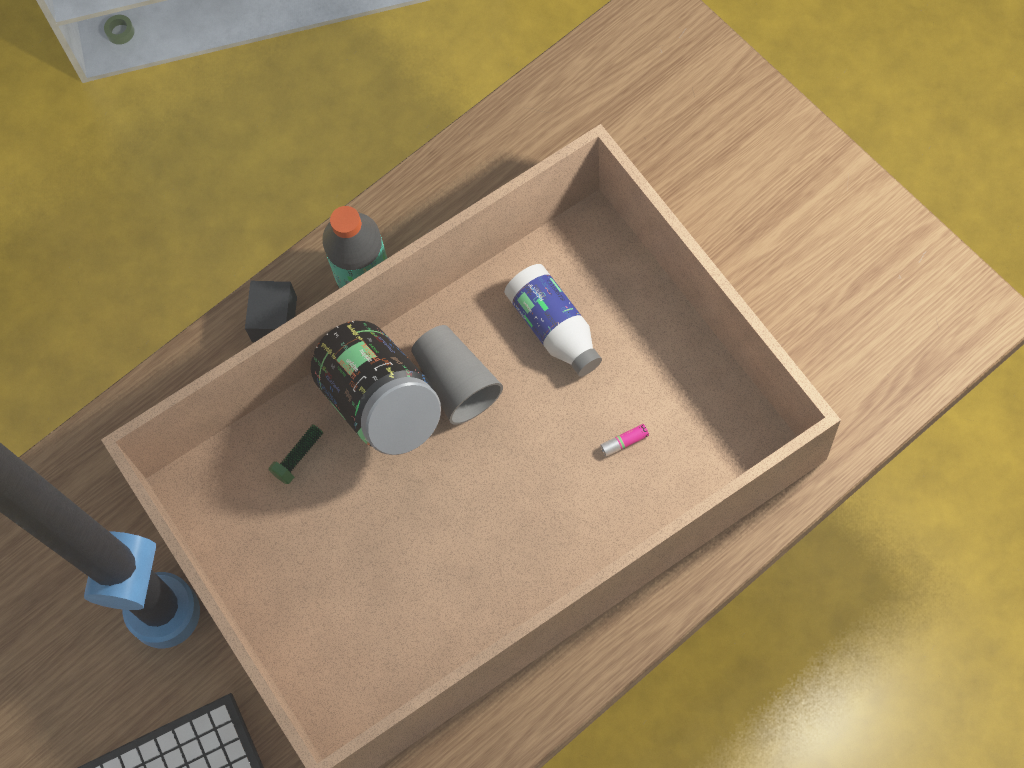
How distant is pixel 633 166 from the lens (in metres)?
1.761

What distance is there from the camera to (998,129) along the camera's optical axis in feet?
9.527

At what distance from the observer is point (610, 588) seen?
5.402ft

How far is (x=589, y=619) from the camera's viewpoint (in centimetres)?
170.4

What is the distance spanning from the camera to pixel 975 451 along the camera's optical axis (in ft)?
8.868

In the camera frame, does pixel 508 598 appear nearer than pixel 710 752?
Yes

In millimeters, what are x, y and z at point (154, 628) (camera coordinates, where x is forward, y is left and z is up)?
(1703, 355, -242)

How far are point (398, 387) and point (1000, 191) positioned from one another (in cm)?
154.5

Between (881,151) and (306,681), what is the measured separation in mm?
1608

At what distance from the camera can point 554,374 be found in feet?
5.937

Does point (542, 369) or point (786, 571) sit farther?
point (786, 571)

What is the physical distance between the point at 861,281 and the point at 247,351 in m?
0.652

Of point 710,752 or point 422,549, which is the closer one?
point 422,549

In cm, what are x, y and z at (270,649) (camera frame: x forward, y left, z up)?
(172.1, 24.2, -26.6)

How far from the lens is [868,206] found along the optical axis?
6.108ft

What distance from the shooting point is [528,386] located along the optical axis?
1.807 meters

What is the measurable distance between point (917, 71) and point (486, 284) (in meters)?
1.387
